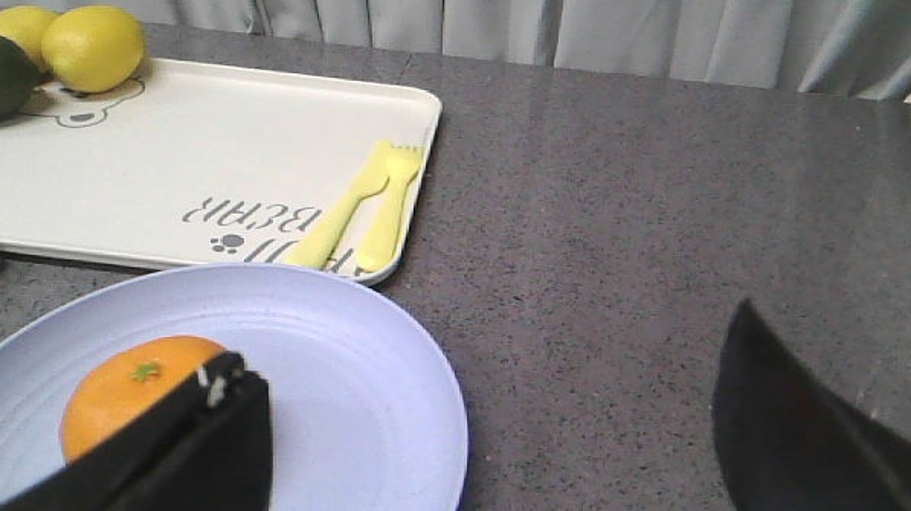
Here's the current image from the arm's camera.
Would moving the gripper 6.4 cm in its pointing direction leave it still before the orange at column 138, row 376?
Yes.
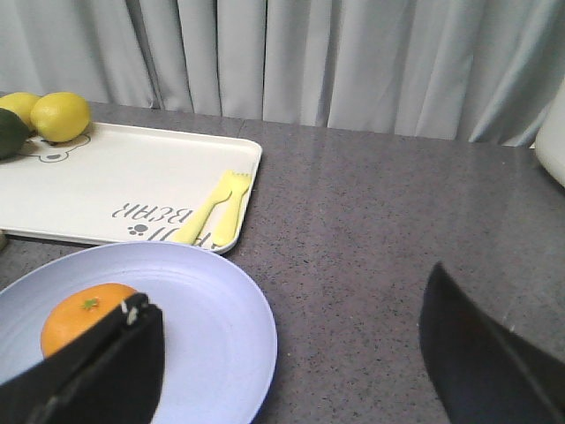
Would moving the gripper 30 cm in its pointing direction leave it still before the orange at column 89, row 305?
No.
